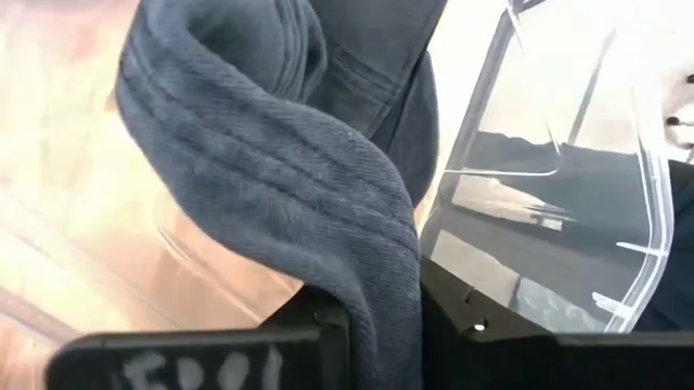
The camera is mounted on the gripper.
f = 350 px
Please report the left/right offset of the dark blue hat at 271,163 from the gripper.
I'd say 0.029 m left.
